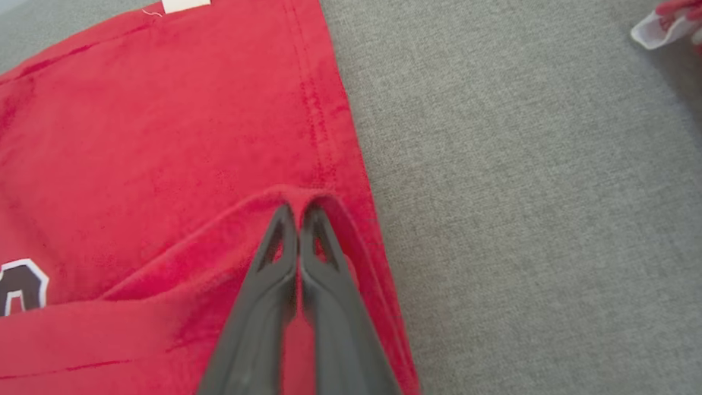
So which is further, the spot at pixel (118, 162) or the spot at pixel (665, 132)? spot at pixel (118, 162)
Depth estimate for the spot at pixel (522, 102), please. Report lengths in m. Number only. 0.149
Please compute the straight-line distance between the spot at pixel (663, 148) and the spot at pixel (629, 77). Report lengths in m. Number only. 0.030
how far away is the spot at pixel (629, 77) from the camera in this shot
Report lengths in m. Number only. 0.147
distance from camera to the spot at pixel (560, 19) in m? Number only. 0.158
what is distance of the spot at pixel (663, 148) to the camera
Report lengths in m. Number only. 0.138
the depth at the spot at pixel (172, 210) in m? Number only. 0.154
